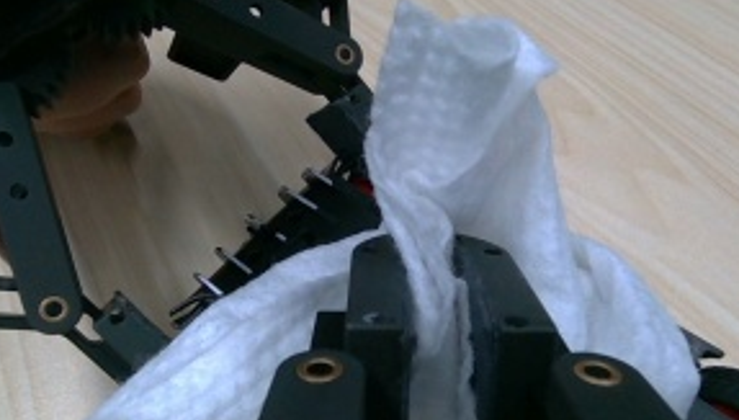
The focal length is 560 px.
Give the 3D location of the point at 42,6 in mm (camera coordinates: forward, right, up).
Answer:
(110, -63, 39)

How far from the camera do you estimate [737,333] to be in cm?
14.5

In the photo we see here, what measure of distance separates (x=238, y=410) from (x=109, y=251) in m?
0.11

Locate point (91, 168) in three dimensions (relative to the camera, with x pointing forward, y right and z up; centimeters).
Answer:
(20.1, -9.9, 1.5)

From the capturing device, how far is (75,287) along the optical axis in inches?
4.36

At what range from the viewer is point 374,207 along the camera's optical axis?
138mm

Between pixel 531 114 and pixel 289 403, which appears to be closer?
pixel 289 403

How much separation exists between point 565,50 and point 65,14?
7.12 inches

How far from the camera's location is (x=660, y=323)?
9.8 cm

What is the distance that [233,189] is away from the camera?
0.19 meters

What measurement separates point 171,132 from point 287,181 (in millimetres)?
53

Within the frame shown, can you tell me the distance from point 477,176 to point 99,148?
16.2cm

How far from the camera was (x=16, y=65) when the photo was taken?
0.363 feet

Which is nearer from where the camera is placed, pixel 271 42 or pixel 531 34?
pixel 271 42

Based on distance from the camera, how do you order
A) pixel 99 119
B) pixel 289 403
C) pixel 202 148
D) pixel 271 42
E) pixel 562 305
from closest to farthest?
pixel 289 403 → pixel 562 305 → pixel 271 42 → pixel 99 119 → pixel 202 148

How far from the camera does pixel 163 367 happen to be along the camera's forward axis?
0.09 meters

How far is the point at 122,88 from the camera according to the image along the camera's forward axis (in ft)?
0.53

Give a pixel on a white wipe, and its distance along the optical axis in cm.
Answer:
(444, 124), 10.1 cm
